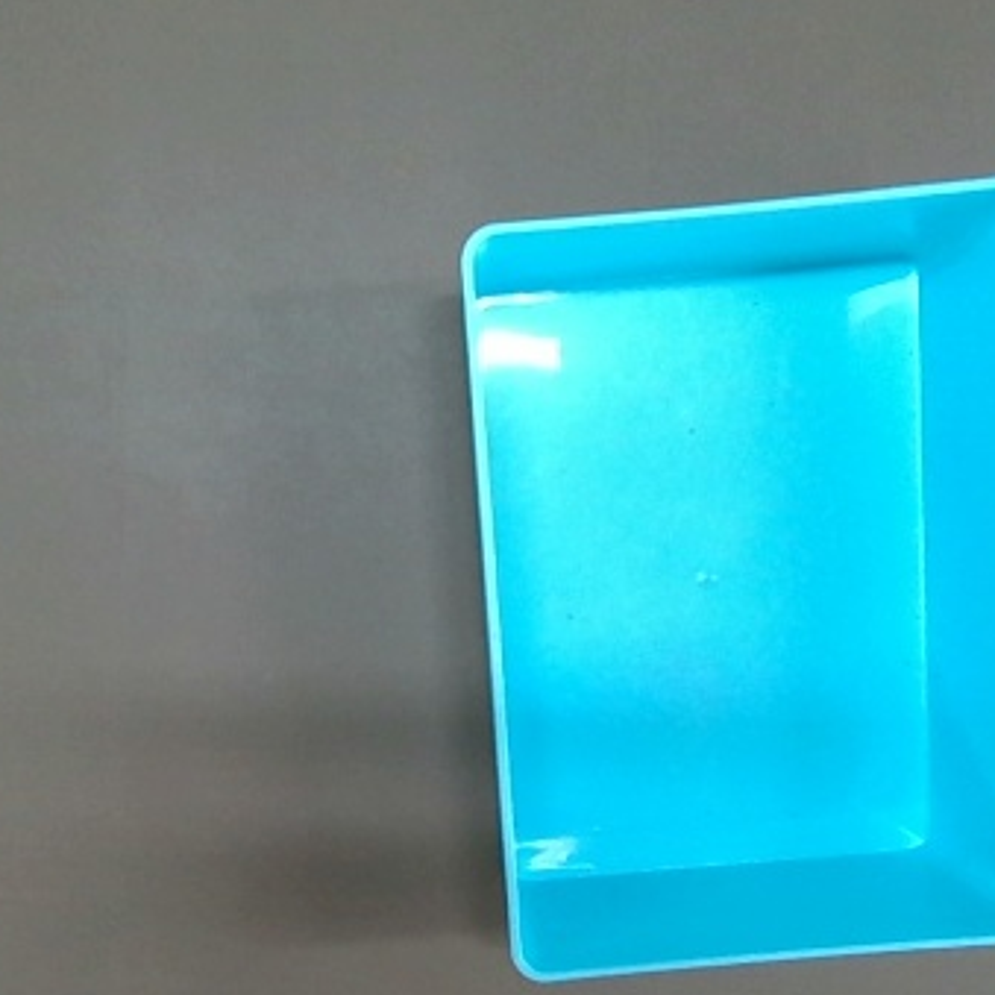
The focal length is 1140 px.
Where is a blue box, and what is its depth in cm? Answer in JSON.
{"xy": [773, 453], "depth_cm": 56.0}
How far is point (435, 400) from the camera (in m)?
0.56
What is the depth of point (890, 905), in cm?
52.7
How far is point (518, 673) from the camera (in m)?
0.57
